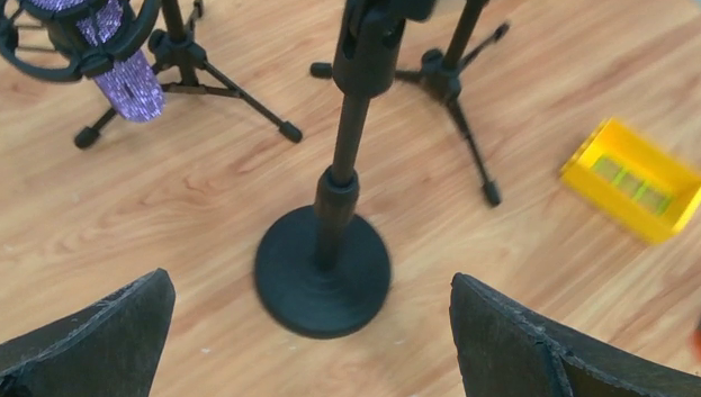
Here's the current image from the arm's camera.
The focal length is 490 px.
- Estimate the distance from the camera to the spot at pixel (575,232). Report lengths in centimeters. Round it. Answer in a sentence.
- From the lens, the spot at pixel (575,232) is about 43 cm away.
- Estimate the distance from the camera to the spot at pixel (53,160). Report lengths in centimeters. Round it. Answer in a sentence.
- From the lens, the spot at pixel (53,160) is about 41 cm away.
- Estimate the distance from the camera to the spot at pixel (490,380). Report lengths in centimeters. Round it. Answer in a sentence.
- From the lens, the spot at pixel (490,380) is about 12 cm away.
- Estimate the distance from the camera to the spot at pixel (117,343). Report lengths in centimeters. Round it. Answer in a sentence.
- From the lens, the spot at pixel (117,343) is about 10 cm away.
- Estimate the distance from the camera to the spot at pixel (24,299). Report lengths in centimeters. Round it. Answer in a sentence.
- From the lens, the spot at pixel (24,299) is about 35 cm away.
